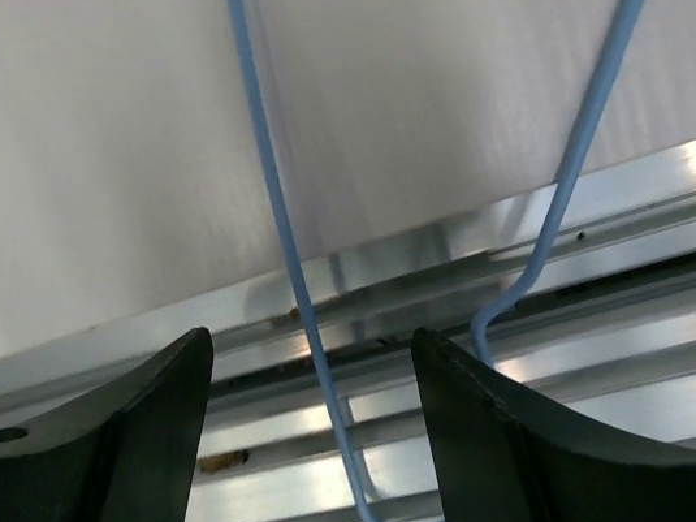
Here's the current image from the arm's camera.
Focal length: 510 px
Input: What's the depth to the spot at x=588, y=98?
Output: Somewhere near 13.0 cm.
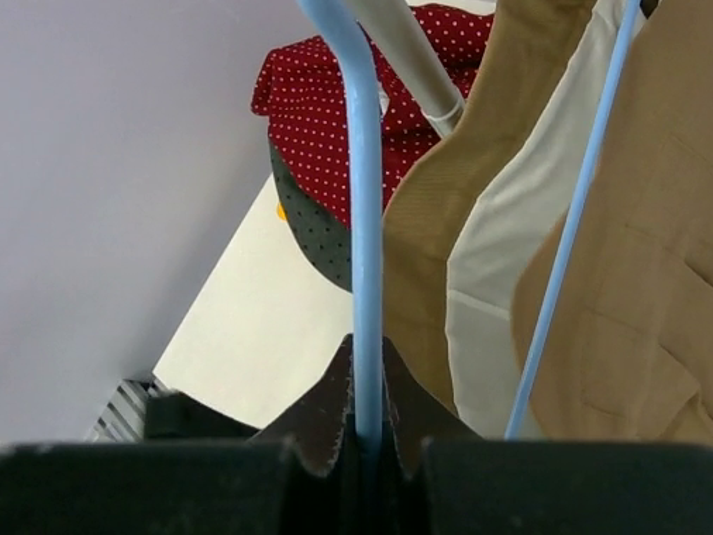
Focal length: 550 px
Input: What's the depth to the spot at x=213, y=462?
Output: Somewhere near 3.3 cm.
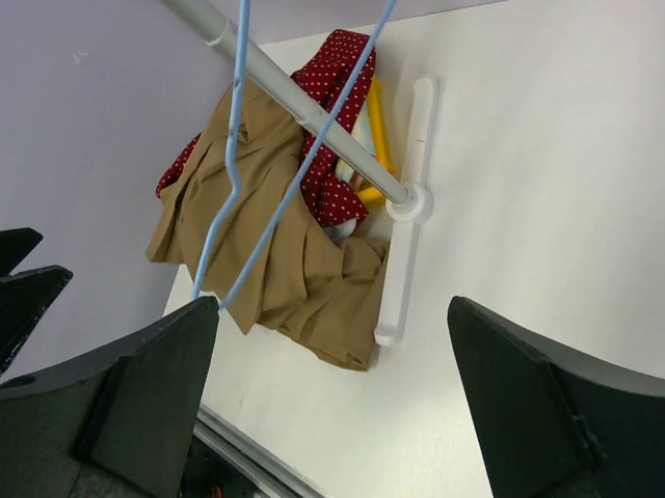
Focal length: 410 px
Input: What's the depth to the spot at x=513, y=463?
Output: Somewhere near 9.7 cm.
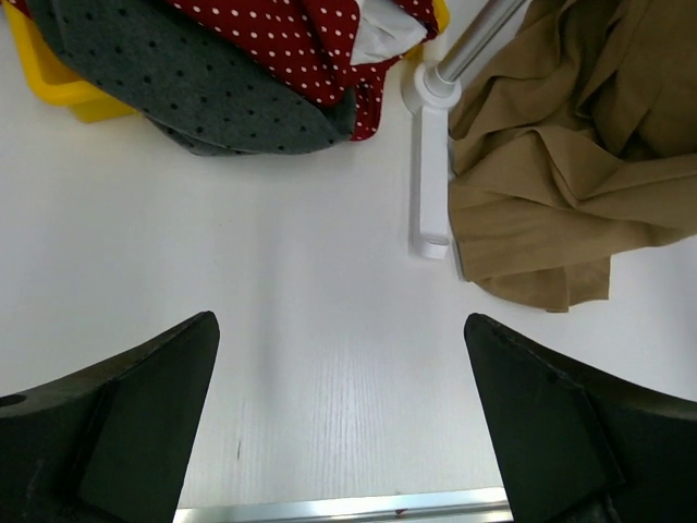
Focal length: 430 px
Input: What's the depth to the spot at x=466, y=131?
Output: Somewhere near 43.9 cm.
